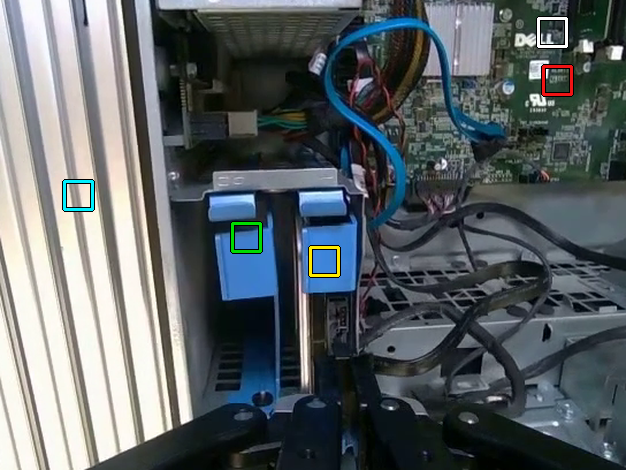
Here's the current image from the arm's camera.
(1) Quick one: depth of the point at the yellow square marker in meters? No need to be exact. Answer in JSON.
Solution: {"estimate_m": 0.17}
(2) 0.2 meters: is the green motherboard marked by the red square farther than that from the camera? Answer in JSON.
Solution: {"estimate": true}
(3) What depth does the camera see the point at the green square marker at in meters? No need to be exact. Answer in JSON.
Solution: {"estimate_m": 0.16}
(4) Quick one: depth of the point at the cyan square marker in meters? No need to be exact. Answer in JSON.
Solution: {"estimate_m": 0.30}
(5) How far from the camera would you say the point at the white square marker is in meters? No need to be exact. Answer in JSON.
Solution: {"estimate_m": 0.29}
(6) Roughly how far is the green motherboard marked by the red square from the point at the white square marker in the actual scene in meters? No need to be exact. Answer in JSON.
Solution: {"estimate_m": 0.03}
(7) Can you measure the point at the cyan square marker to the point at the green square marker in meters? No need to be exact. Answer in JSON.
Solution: {"estimate_m": 0.19}
